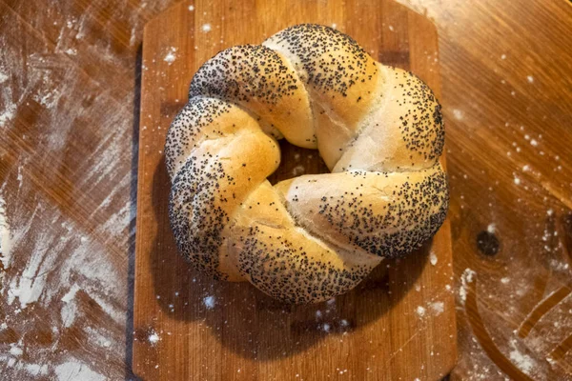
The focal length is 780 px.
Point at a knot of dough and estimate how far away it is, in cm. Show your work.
Pixel: (304, 209)
Opposite edges: (171, 197), (443, 132)
Size in the image = √((443 - 171)² + (197 - 132)²) = 280 px
Real size ≈ 19.0 cm
Distance from the camera = focal length · real size / size in the image = 780 · 19.0 / 280 = 52.9 cm
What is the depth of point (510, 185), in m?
0.60
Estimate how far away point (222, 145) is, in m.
0.53
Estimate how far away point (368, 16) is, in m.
0.60
